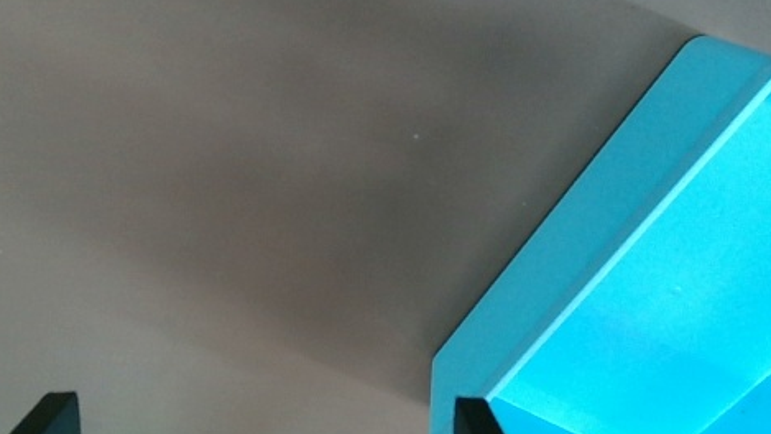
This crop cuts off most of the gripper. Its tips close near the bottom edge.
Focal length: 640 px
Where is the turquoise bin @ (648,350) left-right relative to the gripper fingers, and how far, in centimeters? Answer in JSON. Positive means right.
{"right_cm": 26.4}
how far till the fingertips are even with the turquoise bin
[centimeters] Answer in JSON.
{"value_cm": 29.7}
